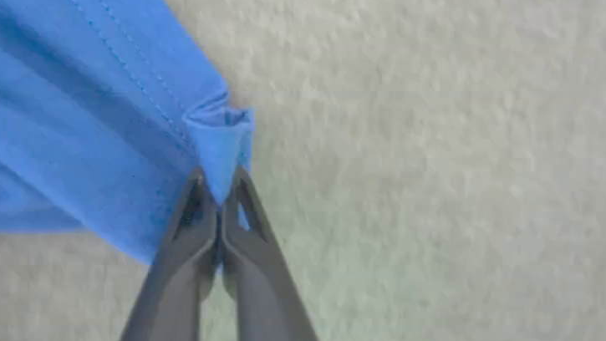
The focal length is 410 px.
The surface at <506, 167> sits 15.4 cm from the camera.
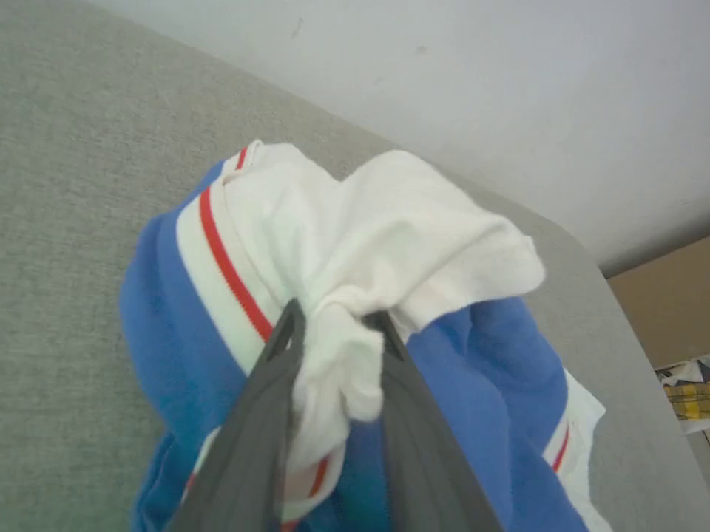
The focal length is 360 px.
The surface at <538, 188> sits 62.6 cm from the camera.
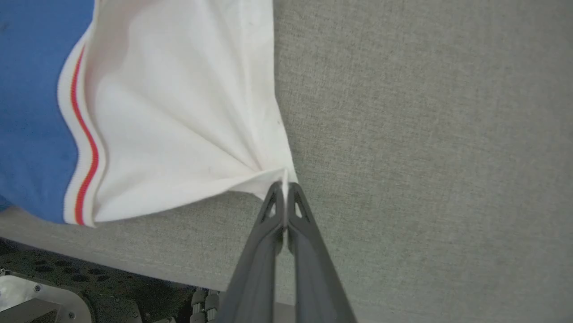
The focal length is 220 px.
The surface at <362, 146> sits 15.0 cm from the camera.
